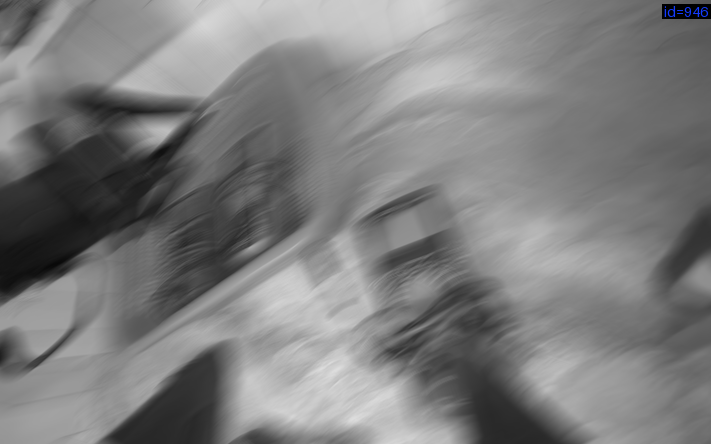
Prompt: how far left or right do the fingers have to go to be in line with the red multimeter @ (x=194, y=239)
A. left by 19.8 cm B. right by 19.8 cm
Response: A

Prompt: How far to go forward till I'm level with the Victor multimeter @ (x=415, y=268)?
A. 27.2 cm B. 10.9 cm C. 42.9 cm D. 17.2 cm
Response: B

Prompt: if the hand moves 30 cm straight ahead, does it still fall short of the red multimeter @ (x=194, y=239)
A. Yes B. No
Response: B

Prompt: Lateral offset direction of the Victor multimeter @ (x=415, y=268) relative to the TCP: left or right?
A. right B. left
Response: A

